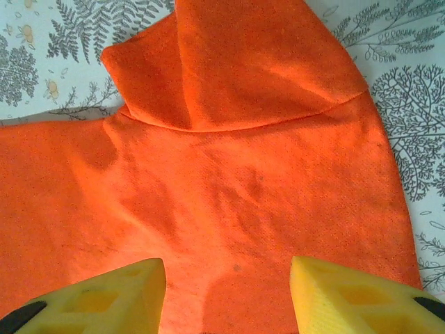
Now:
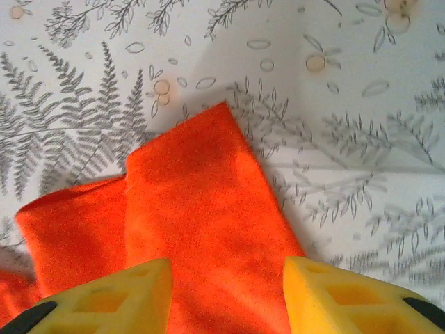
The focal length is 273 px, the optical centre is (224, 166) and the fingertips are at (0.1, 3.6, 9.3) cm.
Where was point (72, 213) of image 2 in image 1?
[138, 50]
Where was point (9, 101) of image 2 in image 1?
out of view
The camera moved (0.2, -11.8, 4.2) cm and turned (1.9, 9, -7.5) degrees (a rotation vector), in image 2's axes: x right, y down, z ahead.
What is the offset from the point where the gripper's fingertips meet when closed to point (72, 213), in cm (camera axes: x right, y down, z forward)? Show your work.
Match in image 1: (138, 50)
Lens distortion: small
With the camera's turn undone = (138, 50) rotated by (-1.9, -9, 7.5) degrees = (106, 40)
Shift in y = 40 − 213 = -173 px
Pixels from centre = 40 − 166 = -126 px
Depth = (focal length × move down − pixels from centre × move ahead) / shift = (273 × (-11.8) − (-126) × 4.2) / (-173) = (-3221.4 − (-529.2)) / (-173) = -2692.2 / (-173) = 15.6 cm
Right of the camera = (x − centre x) × depth / focal length = (72 − 224) × 15.6 / 273 = -8.7 cm
Down from the camera = (y − centre y) × depth / focal length = (213 − 166) × 15.6 / 273 = 2.7 cm
From the fingertips = (right, down, depth) − fingertips = (-8.7, 2.7, 15.6) − (0.1, 3.6, 9.3) = (-8.8, -0.9, 6.3) cm
Would the fingertips close on that exact spot? no
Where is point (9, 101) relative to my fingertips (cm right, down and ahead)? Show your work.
Match in image 1: out of view, so can't triangulate
Estimated depth ≈ 16.9 cm
Right of the camera ≈ -13.6 cm
Down from the camera ≈ -4.1 cm
From the fingertips = (right, down, depth) − fingertips = (-13.6, -4.1, 16.9) − (0.1, 3.6, 9.3) = (-13.7, -7.7, 7.6) cm
Would the fingertips close on that exact spot? no
